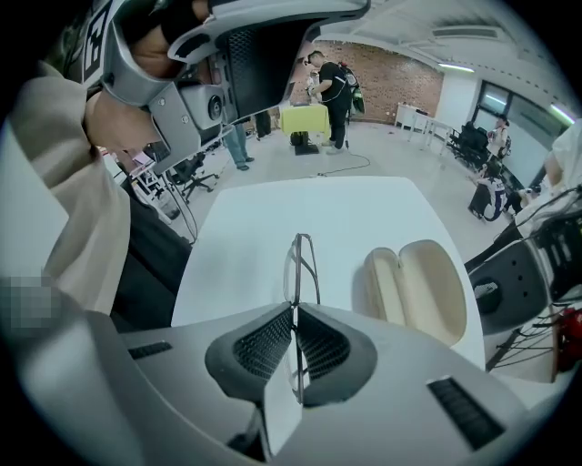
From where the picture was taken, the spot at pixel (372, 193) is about 314 mm away.
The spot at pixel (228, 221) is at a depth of 311 mm.
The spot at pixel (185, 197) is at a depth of 1837 mm.
